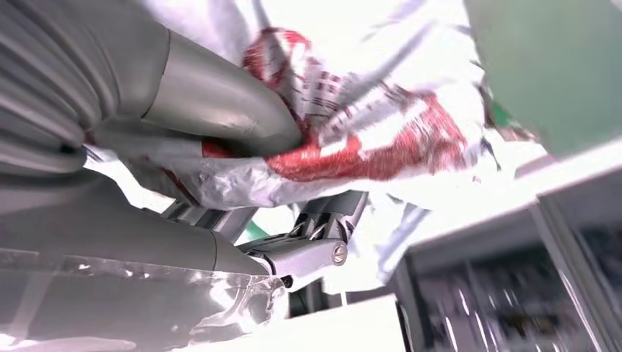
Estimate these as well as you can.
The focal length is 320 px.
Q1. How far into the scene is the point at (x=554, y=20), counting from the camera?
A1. 259mm

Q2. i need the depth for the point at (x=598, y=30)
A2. 272mm

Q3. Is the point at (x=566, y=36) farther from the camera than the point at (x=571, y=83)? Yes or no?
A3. no

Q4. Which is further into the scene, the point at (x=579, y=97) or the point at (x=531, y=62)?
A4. the point at (x=579, y=97)

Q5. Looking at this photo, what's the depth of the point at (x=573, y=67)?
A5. 305mm

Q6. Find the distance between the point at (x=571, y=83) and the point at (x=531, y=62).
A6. 69mm

